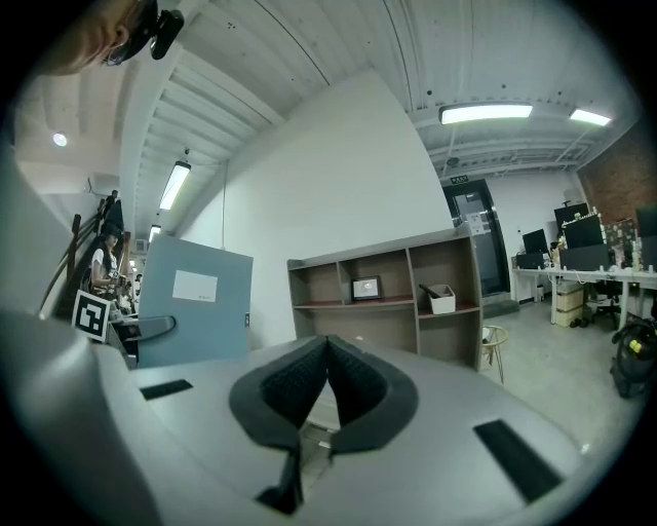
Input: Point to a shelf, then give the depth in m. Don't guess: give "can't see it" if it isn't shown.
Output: (380,297), 0.700 m
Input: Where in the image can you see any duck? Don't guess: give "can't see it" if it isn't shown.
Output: can't see it
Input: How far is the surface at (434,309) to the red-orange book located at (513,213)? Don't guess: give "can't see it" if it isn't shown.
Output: can't see it
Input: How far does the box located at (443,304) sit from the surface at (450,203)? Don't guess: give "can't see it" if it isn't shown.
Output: ~3.277 m.
